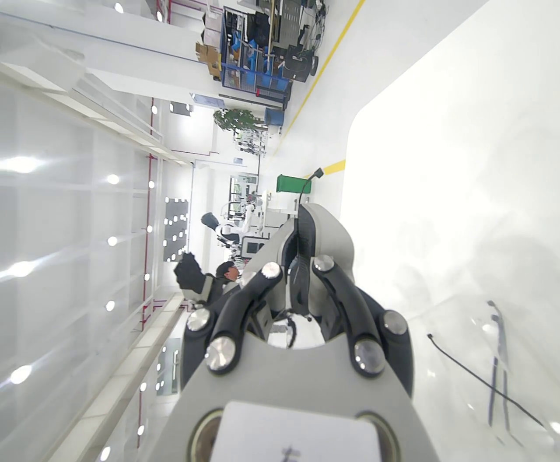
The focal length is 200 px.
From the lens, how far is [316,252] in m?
0.099

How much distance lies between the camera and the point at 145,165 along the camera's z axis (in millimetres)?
6398

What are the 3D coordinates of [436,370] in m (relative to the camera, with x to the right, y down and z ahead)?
(0.153, 0.169, 0.214)

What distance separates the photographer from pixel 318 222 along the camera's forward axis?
0.107 meters

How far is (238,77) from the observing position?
165.10 inches

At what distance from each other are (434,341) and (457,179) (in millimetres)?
183

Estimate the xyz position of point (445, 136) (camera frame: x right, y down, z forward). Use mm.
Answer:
(177, -94, 232)

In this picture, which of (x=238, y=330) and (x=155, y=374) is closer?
(x=238, y=330)

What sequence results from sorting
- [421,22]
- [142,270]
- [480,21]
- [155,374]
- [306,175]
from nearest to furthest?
[480,21] → [421,22] → [306,175] → [155,374] → [142,270]

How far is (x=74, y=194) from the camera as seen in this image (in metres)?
4.332

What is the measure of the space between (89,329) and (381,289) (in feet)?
23.609

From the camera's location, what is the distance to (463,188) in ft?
0.678

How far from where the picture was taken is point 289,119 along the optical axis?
14.158 feet

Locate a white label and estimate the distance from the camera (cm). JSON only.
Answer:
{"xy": [292, 431], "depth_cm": 4.2}

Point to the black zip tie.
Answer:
(316, 175)

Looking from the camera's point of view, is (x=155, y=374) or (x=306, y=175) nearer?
(x=306, y=175)

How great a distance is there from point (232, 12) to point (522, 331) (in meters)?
5.599

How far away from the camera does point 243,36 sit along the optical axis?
3.764 metres

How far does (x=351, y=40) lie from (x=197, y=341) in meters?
2.694
